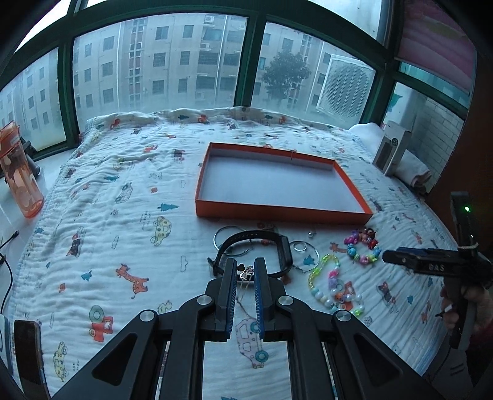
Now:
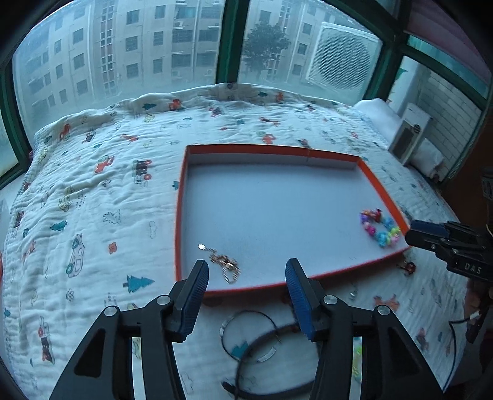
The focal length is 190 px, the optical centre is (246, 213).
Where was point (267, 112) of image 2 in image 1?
[270, 130]
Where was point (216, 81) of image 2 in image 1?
[234, 104]
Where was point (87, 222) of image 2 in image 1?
[136, 177]
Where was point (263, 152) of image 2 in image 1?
[260, 151]
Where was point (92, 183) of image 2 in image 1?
[141, 158]
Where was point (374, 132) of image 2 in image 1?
[363, 150]
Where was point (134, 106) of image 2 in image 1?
[172, 116]
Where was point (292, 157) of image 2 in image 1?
[280, 157]
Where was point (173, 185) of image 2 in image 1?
[199, 165]
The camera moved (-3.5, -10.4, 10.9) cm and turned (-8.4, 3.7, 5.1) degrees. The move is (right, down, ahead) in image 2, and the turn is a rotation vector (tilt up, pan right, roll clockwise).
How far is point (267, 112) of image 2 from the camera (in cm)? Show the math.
In image 1: (270, 130)
Lens distortion: too large to triangulate
Depth ~ 39.7 cm
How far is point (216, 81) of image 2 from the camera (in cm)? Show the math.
In image 1: (234, 104)
Lens distortion: too large to triangulate
Depth ~ 38.3 cm
